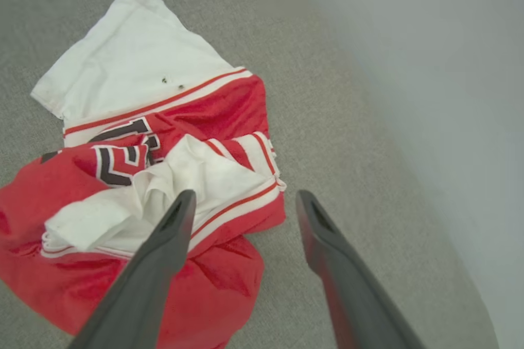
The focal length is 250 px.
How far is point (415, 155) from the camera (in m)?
0.451
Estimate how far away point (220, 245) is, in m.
0.186
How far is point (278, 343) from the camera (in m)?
0.219
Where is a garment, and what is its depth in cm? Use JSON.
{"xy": [174, 145], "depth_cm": 16.9}
